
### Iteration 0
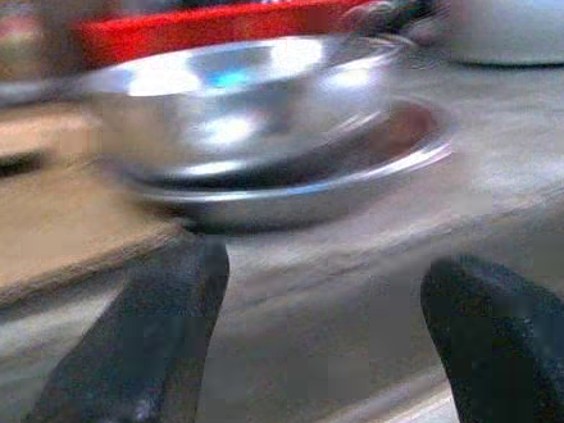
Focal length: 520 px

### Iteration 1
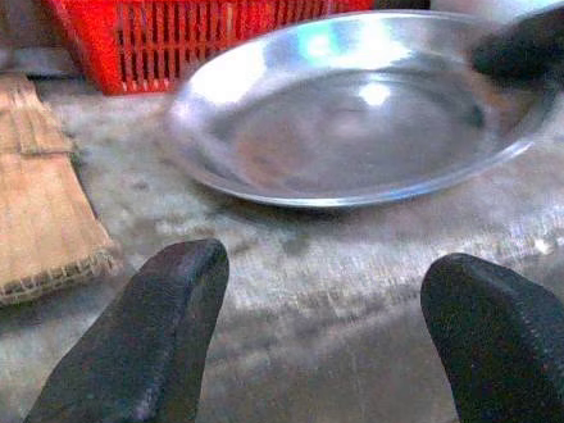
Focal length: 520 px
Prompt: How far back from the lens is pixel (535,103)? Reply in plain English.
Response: Estimated at 24.1 centimetres.

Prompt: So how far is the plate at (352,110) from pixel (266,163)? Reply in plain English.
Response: Roughly 6.7 centimetres in a straight line.

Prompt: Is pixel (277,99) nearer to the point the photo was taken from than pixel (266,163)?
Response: no

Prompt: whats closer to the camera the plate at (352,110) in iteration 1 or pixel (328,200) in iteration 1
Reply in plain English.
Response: It looks like pixel (328,200) in iteration 1 is nearer.

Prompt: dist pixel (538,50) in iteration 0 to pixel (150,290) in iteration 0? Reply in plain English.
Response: About 51.9 centimetres.

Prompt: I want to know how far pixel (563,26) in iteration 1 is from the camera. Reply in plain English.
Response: About 23.8 centimetres from the camera.

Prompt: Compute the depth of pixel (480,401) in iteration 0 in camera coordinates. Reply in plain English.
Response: Depth: 7.9 centimetres.

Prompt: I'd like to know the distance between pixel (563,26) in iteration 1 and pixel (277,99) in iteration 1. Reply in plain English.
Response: They're about 15.5 centimetres apart.

